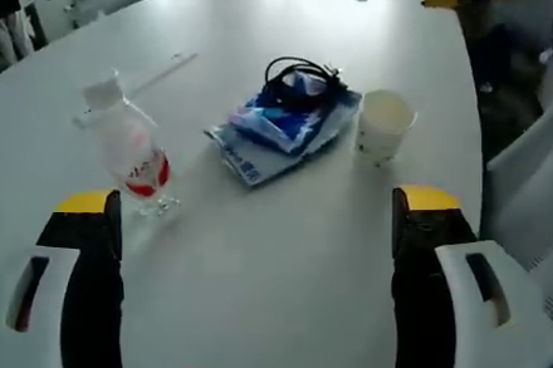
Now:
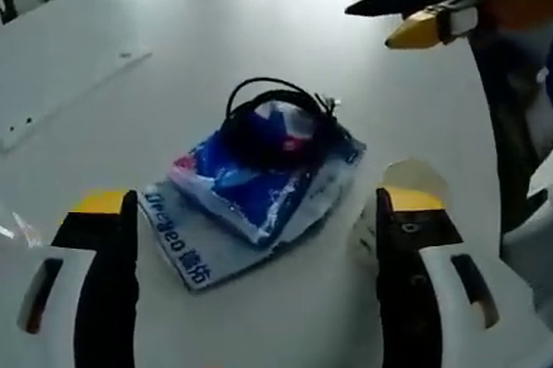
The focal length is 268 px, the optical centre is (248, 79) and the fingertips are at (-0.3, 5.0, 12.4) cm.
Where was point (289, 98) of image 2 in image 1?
[307, 69]
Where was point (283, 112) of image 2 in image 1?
[303, 77]
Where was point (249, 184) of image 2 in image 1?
[283, 120]
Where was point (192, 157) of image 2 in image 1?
[244, 107]
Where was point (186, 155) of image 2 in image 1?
[240, 106]
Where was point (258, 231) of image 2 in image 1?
[290, 144]
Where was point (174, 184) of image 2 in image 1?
[232, 124]
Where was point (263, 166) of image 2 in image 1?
[292, 109]
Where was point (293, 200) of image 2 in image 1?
[313, 129]
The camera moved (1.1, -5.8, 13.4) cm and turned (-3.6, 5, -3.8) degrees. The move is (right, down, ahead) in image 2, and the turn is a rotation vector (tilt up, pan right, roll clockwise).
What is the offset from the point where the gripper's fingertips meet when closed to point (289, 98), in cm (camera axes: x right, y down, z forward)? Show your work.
In image 1: (307, 69)
Lens distortion: small
Without the rotation = (307, 69) rotated by (3.6, -5, 3.8) degrees = (284, 55)
Shift in y = 55 - 98 = -43 px
Pixels from centre = 55 - 79 = -24 px
Depth = (focal length * move down - pixels from centre * move ahead) / shift = (268 * (-5.8) - (-24) * 13.4) / (-43) = (-1554.4 - (-321.6)) / (-43) = -1232.8 / (-43) = 28.7 cm
Right of the camera = (x - centre x) * depth / focal length = (289 - 248) * 28.7 / 268 = 4.4 cm
Down from the camera = (y - centre y) * depth / focal length = (98 - 79) * 28.7 / 268 = 2.0 cm
From the fingertips = (right, down, depth) - fingertips = (4.4, 2.0, 28.7) - (-0.3, 5.0, 12.4) = (4.7, -3.0, 16.3) cm
If I closed now, would that point be between the fingertips? no
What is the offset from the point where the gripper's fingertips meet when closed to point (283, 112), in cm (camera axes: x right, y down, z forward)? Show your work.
In image 1: (303, 77)
Lens distortion: small
Without the rotation = (303, 77) rotated by (3.6, -5, 3.8) degrees = (280, 63)
Shift in y = 63 - 112 = -49 px
Pixels from centre = 63 - 79 = -16 px
Depth = (focal length * move down - pixels from centre * move ahead) / shift = (268 * (-5.8) - (-16) * 13.4) / (-49) = (-1554.4 - (-214.4)) / (-49) = -1340 / (-49) = 27.3 cm
Right of the camera = (x - centre x) * depth / focal length = (283 - 248) * 27.3 / 268 = 3.6 cm
Down from the camera = (y - centre y) * depth / focal length = (112 - 79) * 27.3 / 268 = 3.4 cm
From the fingertips = (right, down, depth) - fingertips = (3.6, 3.4, 27.3) - (-0.3, 5.0, 12.4) = (3.9, -1.6, 14.9) cm
If I closed now, would that point be between the fingertips? no
